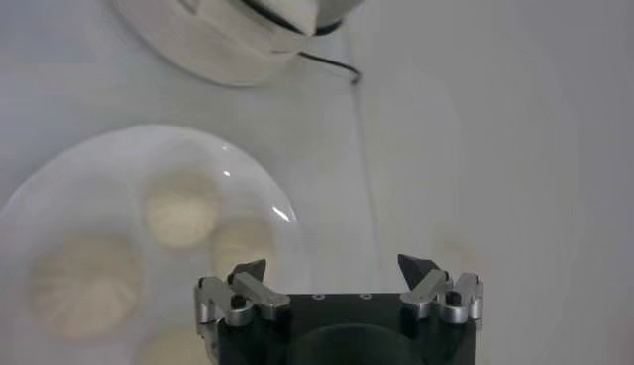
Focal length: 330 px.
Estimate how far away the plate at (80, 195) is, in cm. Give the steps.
Real size ~ 18.8 cm
Edge pixels: (85, 142), (163, 326)
Apparent size = sqrt((163 - 85)**2 + (326 - 142)**2) = 200 px
Distance = focal length * real size / apparent size = 330 * 18.8 / 200 = 31.0 cm
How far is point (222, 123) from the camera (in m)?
0.43
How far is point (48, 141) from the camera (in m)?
0.29
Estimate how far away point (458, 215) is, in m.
0.51
